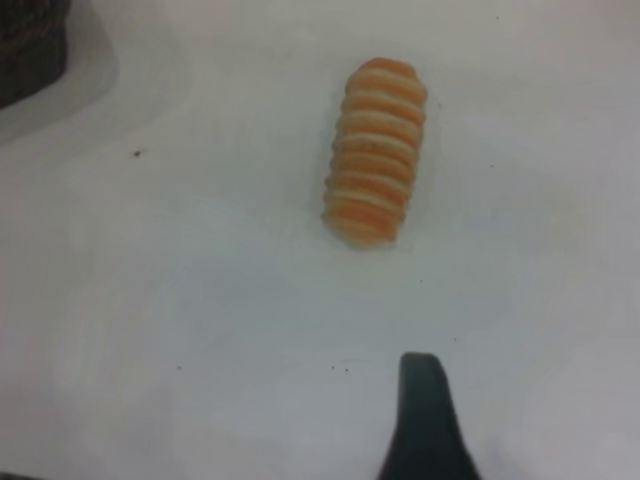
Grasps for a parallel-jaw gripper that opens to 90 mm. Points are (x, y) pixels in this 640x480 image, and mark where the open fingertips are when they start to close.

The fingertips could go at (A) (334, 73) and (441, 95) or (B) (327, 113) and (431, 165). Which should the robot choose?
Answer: B

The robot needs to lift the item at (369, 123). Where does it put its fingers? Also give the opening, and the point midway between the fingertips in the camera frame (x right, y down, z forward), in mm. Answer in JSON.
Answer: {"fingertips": [[318, 148], [431, 164]], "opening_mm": 87, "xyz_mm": [45, -67, 461]}

